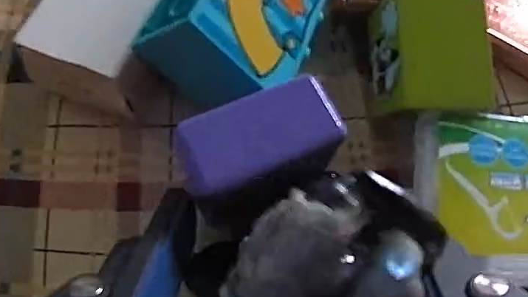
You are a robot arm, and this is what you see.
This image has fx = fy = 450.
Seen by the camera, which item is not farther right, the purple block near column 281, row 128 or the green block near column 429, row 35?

the purple block

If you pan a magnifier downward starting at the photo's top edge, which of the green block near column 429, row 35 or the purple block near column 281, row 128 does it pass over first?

the green block

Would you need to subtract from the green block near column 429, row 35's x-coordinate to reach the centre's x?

yes

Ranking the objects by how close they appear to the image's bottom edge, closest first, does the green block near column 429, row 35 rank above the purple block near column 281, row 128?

no

